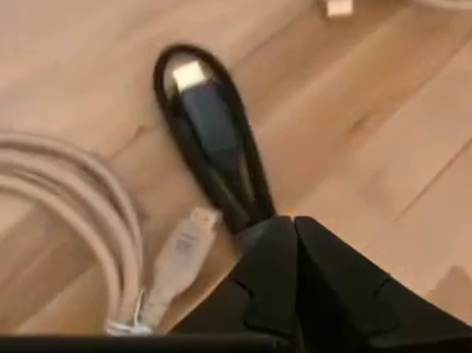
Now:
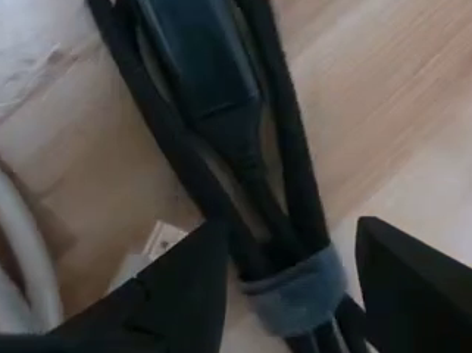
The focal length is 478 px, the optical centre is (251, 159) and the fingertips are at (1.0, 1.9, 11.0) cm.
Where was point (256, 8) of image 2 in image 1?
[235, 105]
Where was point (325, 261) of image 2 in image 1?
[272, 223]
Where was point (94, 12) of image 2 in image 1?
[162, 108]
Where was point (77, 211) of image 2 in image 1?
[151, 200]
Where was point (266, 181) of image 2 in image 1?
[243, 186]
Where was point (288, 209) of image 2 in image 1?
[255, 198]
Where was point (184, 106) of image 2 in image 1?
[203, 149]
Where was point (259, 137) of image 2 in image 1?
[239, 166]
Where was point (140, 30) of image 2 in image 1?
[182, 115]
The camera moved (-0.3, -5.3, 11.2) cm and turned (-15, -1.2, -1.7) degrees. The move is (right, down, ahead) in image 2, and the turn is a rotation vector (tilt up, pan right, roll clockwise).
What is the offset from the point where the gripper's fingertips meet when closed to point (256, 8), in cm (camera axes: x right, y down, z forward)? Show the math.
In image 1: (235, 105)
Lens distortion: small
Corrected for the turn = (235, 105) rotated by (15, 1.2, 1.7) degrees = (248, -29)
Disparity in y = -29 − 8 = -37 px
Pixels from centre = -29 − 159 = -188 px
Depth = (focal length × move down − pixels from centre × move ahead) / disparity = (478 × (-5.3) − (-188) × 11.2) / (-37) = (-2533.4 − (-2105.6)) / (-37) = -427.8 / (-37) = 11.6 cm
Right of the camera = (x − centre x) × depth / focal length = (256 − 251) × 11.6 / 478 = 0.1 cm
Down from the camera = (y − centre y) × depth / focal length = (8 − 159) × 11.6 / 478 = -3.7 cm
Offset = (right, down, depth) − fingertips = (0.1, -3.7, 11.6) − (1.0, 1.9, 11.0) = (-0.9, -5.6, 0.6) cm
Between the fingers? no
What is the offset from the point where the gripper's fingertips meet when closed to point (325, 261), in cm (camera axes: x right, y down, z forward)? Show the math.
In image 1: (272, 223)
Lens distortion: small
Corrected for the turn = (272, 223) rotated by (15, 1.2, 1.7) degrees = (282, 98)
Disparity in y = 98 − 261 = -163 px
Pixels from centre = 98 − 159 = -61 px
Depth = (focal length × move down − pixels from centre × move ahead) / disparity = (478 × (-5.3) − (-61) × 11.2) / (-163) = (-2533.4 − (-683.2)) / (-163) = -1850.2 / (-163) = 11.4 cm
Right of the camera = (x − centre x) × depth / focal length = (325 − 251) × 11.4 / 478 = 1.8 cm
Down from the camera = (y − centre y) × depth / focal length = (261 − 159) × 11.4 / 478 = 2.4 cm
Offset = (right, down, depth) − fingertips = (1.8, 2.4, 11.4) − (1.0, 1.9, 11.0) = (0.8, 0.5, 0.4) cm
Between the fingers? yes
